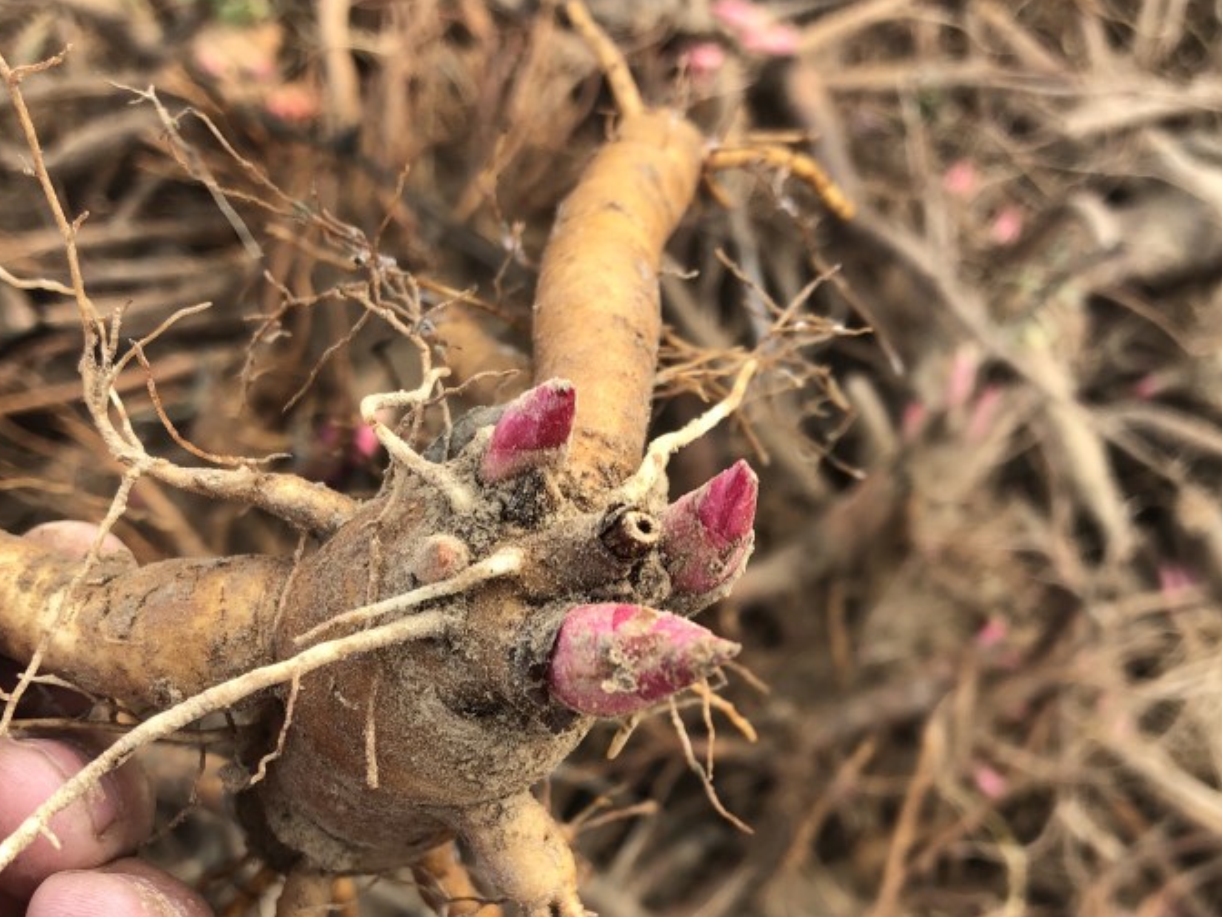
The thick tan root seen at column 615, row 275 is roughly 1.0 cm across.
